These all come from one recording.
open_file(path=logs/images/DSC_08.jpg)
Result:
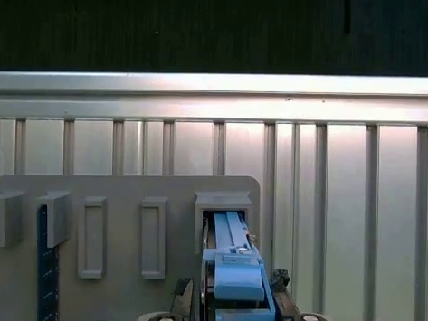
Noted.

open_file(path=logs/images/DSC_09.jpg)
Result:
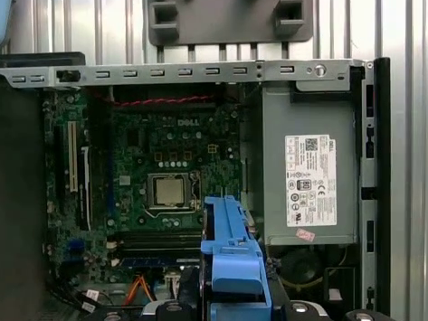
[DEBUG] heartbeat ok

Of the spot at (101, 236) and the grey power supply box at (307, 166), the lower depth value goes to the grey power supply box at (307, 166).
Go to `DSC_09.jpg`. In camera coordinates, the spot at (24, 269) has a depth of 38.8 cm.
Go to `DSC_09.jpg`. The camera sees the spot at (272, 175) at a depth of 30.5 cm.
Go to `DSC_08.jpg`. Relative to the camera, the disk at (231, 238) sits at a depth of 18.6 cm.
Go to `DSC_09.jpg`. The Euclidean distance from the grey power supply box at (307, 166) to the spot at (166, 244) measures 22.1 cm.
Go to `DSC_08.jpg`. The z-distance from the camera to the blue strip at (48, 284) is 26.2 cm.
